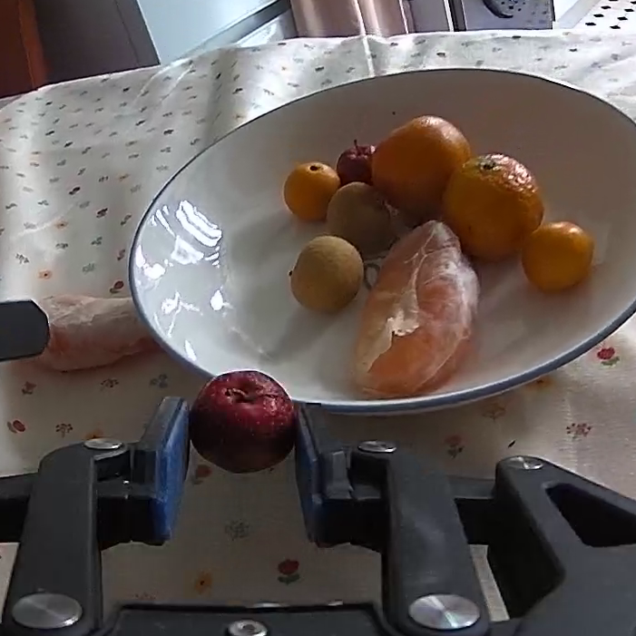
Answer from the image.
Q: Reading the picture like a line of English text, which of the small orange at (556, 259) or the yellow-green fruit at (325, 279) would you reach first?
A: the yellow-green fruit
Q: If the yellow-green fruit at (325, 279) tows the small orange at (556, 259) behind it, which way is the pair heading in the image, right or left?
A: left
